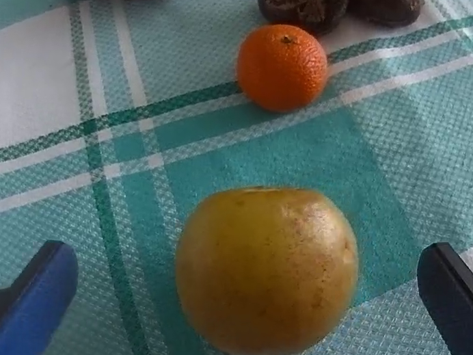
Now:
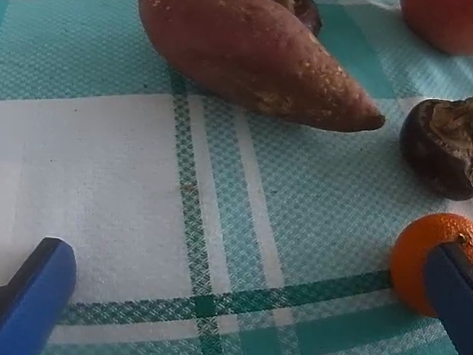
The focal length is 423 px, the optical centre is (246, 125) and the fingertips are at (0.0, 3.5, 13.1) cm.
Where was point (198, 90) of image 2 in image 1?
out of view
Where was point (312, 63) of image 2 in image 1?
out of view
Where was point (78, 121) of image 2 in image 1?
[7, 40]
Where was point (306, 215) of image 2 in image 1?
[165, 56]
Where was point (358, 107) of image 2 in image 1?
out of view
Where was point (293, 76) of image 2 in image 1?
out of view
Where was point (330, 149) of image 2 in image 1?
[186, 8]
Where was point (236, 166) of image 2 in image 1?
[113, 36]
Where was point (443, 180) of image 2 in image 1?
[292, 11]
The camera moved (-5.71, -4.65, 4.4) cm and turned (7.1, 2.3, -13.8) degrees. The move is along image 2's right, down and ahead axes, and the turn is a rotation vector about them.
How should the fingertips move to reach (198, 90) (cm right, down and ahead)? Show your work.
Match in image 1: out of view, so can't triangulate
Depth ≈ 16.2 cm
Right of the camera = (x - centre x) × depth / focal length = (198 - 246) × 16.2 / 423 = -1.8 cm
Down from the camera = (y - centre y) × depth / focal length = (90 - 125) × 16.2 / 423 = -1.3 cm
Offset = (right, down, depth) - fingertips = (-1.8, -1.3, 16.2) - (0.0, 3.5, 13.1) = (-1.8, -4.8, 3.1) cm
Would closing now pinch that exact spot? no
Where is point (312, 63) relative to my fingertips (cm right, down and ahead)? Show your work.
Match in image 1: out of view, so can't triangulate
Depth ≈ 13.9 cm
Right of the camera = (x - centre x) × depth / focal length = (312 - 246) × 13.9 / 423 = 2.2 cm
Down from the camera = (y - centre y) × depth / focal length = (63 - 125) × 13.9 / 423 = -2.0 cm
Offset = (right, down, depth) - fingertips = (2.2, -2.0, 13.9) - (0.0, 3.5, 13.1) = (2.2, -5.5, 0.8) cm
Would closing now pinch that exact spot? no
